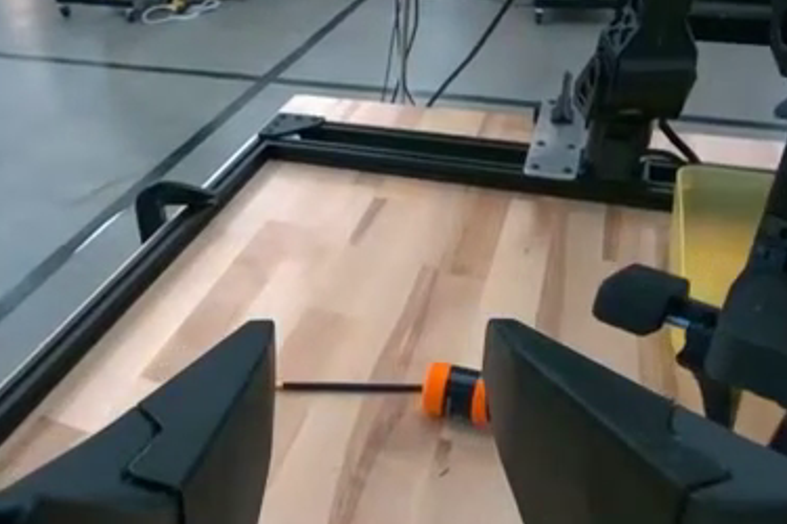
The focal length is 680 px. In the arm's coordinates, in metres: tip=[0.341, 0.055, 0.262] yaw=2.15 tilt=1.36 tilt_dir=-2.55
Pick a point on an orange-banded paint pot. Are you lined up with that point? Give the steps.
Orange-banded paint pot: pixel (454, 386)
Where the gripper would land, going straight down: below the picture
Gap right in the picture ~ 0.057 m
Gap up in the picture ~ 0.234 m
Picture right, in the arm's axes = (cos(yaw), sin(yaw)) = (cos(2.15), sin(2.15)) = (-0.547, 0.837)
Picture up, in the arm's axes = (-sin(yaw), cos(yaw)) = (-0.837, -0.547)
Move = gap right * picture right + gap up * picture up = 0.057 * (-0.547, 0.837) + 0.234 * (-0.837, -0.547) = (-0.227, -0.080) m
Goal = tip + move = (0.341, 0.055) + (-0.227, -0.080) = (0.114, -0.025) m
Distance to move = sqrt((-0.227)**2 + (-0.080)**2) = 0.241 m
Lined up (within 0.02 m)? 0.241 >= 0.02, so no
